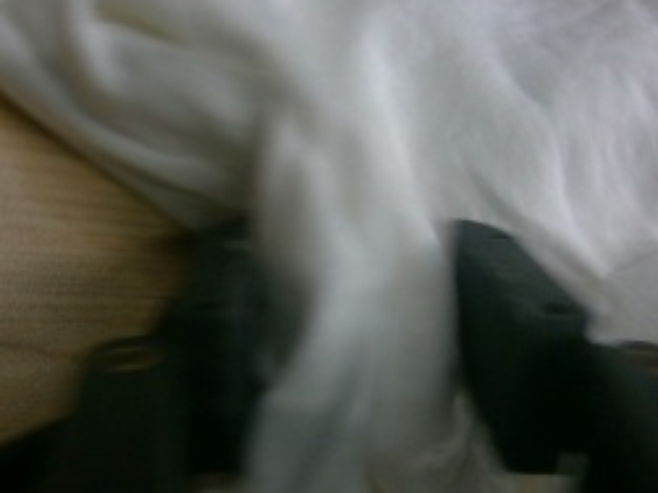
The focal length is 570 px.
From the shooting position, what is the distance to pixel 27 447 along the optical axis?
0.06 m

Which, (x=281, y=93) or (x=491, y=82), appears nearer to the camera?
(x=281, y=93)

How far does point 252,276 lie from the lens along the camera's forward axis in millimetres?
87

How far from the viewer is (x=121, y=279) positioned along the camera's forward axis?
9.6cm

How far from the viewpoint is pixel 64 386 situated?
8.5 centimetres

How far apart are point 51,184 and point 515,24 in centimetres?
13.0

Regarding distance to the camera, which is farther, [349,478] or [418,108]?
[418,108]

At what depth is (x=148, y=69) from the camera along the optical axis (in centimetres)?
9.0

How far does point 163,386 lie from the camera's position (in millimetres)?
63

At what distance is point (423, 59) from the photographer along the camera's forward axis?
134 mm

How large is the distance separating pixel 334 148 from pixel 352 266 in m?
0.02

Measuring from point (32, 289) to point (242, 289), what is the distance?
3.4cm

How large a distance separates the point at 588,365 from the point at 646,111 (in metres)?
0.12

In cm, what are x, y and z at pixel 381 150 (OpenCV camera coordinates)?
(0.9, -1.7, 10.5)

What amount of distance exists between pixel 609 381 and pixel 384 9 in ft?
0.31

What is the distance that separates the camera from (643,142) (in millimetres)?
160

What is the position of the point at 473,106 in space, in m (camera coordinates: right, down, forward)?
(0.034, -0.033, 0.135)

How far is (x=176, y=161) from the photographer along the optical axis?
9.3cm

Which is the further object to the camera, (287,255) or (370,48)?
(370,48)

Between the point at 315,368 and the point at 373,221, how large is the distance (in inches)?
1.07

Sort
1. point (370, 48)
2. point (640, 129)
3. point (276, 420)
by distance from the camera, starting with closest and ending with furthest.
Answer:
point (276, 420) → point (370, 48) → point (640, 129)

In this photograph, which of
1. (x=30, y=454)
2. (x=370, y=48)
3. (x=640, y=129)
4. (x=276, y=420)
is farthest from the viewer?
(x=640, y=129)

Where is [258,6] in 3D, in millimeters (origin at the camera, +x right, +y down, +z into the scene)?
(-13, -42, 100)
